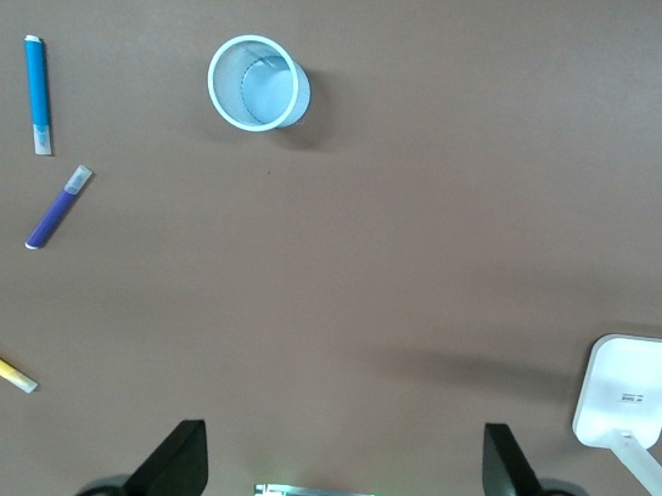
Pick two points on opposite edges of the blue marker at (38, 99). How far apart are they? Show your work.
Actual size ≈ 13.6 cm
Edge pixels: (33, 35), (43, 155)
Apparent size = √((43 − 33)² + (155 − 35)²) = 120 px
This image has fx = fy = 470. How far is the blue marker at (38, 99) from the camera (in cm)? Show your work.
Depth = focal length × actual size / apparent size = 470 × 13.6 / 120 = 53.3 cm
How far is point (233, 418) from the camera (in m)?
0.674
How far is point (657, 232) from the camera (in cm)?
59.9
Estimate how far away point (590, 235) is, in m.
0.600
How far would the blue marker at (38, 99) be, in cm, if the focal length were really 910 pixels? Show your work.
Depth = focal length × actual size / apparent size = 910 × 13.6 / 120 = 103.1 cm
